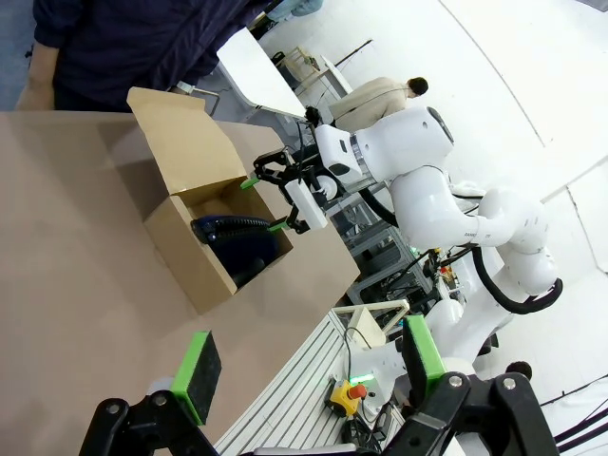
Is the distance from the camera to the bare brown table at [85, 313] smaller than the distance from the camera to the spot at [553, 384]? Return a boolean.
true
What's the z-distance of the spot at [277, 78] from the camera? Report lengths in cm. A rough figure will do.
It's 155 cm away.
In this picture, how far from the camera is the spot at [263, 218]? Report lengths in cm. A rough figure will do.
Approximately 71 cm.
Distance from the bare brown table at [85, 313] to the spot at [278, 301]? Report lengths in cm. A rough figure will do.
Estimated: 42 cm.
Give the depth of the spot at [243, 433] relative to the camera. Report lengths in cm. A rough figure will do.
Somewhere near 62 cm.
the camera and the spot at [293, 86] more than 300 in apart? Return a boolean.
false
